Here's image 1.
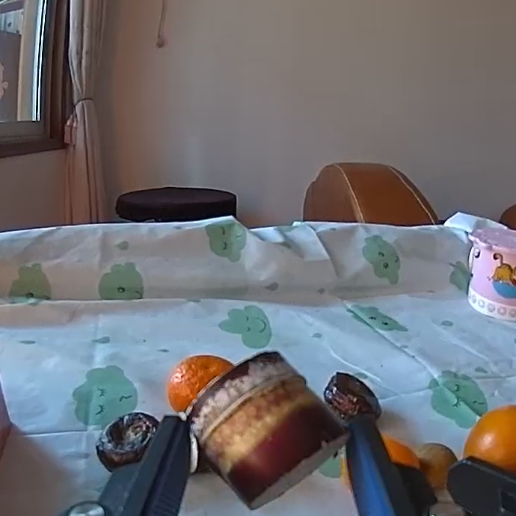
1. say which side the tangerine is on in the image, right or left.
right
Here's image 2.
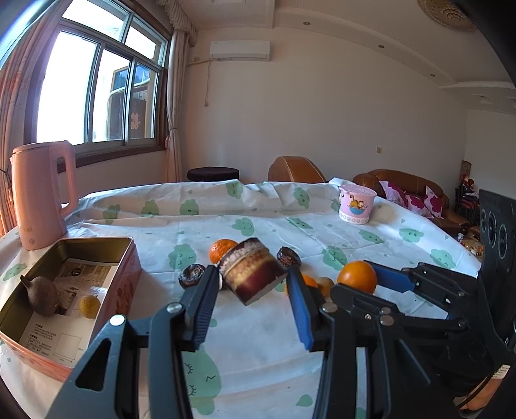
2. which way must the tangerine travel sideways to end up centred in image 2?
left
